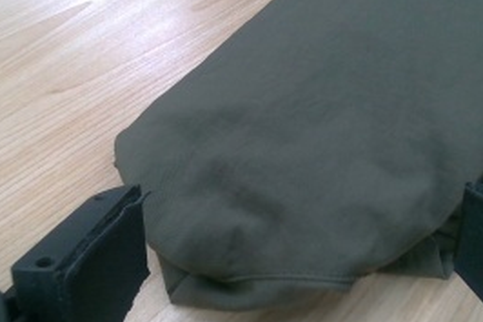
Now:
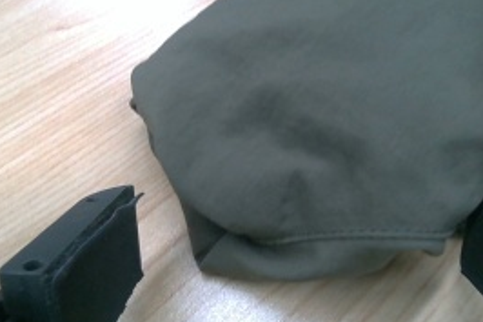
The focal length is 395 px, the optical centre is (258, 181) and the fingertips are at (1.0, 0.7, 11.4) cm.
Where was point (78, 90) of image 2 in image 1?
[71, 147]
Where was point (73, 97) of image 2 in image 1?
[66, 154]
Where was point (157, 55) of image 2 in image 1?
[135, 125]
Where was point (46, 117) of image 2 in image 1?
[43, 172]
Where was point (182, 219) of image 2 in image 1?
[157, 259]
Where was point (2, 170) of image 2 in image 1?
[7, 219]
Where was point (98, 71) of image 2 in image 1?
[88, 131]
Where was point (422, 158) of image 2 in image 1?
[327, 220]
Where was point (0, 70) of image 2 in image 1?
[4, 130]
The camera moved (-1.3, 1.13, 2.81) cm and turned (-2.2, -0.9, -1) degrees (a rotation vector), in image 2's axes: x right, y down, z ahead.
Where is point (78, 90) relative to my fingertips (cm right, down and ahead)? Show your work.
In image 1: (71, 147)
Lens distortion: small
With the camera's turn undone = (71, 147) rotated by (2.2, 0.9, 1) degrees = (79, 129)
Parallax in y = 129 - 90 = 39 px
Pixels from centre = 129 - 181 = -52 px
Depth = (focal length * move down - pixels from centre * move ahead) / parallax = (395 * 1.13 - (-52) * 2.81) / 39 = (446.35 - (-146.12)) / 39 = 592.47 / 39 = 15.2 cm
Right of the camera = (x - centre x) * depth / focal length = (78 - 258) * 15.2 / 395 = -6.9 cm
Down from the camera = (y - centre y) * depth / focal length = (90 - 181) * 15.2 / 395 = -3.5 cm
From the fingertips = (right, down, depth) - fingertips = (-6.9, -3.5, 15.2) - (1.0, 0.7, 11.4) = (-7.9, -4.2, 3.8) cm
Between the fingers? no
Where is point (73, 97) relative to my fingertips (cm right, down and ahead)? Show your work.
In image 1: (66, 154)
Lens distortion: small
With the camera's turn undone = (66, 154) rotated by (2.2, 0.9, 1) degrees = (74, 136)
Parallax in y = 136 - 97 = 39 px
Pixels from centre = 136 - 181 = -45 px
Depth = (focal length * move down - pixels from centre * move ahead) / parallax = (395 * 1.13 - (-45) * 2.81) / 39 = (446.35 - (-126.45)) / 39 = 572.8 / 39 = 14.7 cm
Right of the camera = (x - centre x) * depth / focal length = (73 - 258) * 14.7 / 395 = -6.9 cm
Down from the camera = (y - centre y) * depth / focal length = (97 - 181) * 14.7 / 395 = -3.1 cm
From the fingertips = (right, down, depth) - fingertips = (-6.9, -3.1, 14.7) - (1.0, 0.7, 11.4) = (-7.9, -3.8, 3.3) cm
Between the fingers? no
